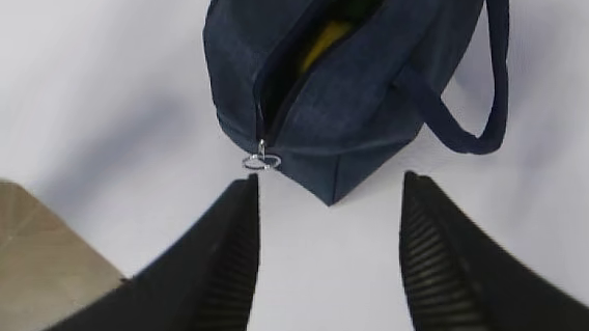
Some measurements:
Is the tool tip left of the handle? yes
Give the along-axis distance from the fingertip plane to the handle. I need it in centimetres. about 17.9 cm
